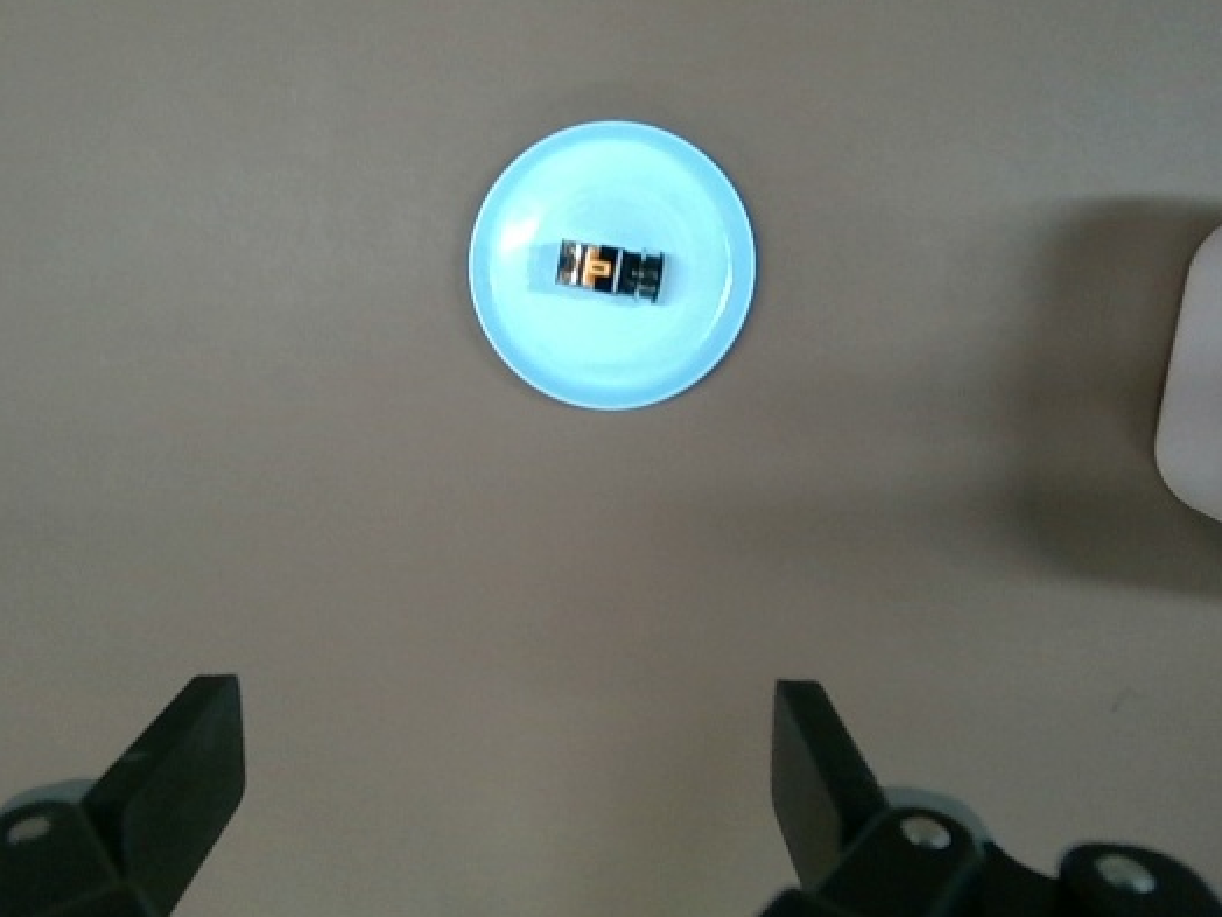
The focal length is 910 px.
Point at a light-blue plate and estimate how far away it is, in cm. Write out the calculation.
Pixel: (689, 332)
Opposite edges: (469, 266), (756, 266)
Size in the image = 756 - 469 = 287 px
Actual size ≈ 18.7 cm
Depth = focal length · actual size / size in the image = 910 · 18.7 / 287 = 59.3 cm
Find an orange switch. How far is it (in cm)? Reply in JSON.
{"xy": [607, 271], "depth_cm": 57.2}
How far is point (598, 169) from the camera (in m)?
0.588
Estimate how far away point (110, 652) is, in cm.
65.2
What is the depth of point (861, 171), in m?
0.588
